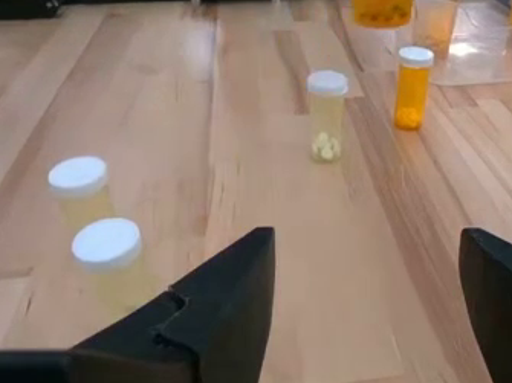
- Would the fingertips move past the narrow pale bottle at (326, 113) with the gripper advancing 10 centimetres?
A. Yes
B. No
- B. No
- Is the gripper to the right or left of the narrow pale bottle at (326, 113) in the image?
A. left
B. right
- B. right
- Which sideways direction, as seen in the image, moves the gripper away from the narrow orange bottle at (411, 89)?
A. right
B. left
- B. left
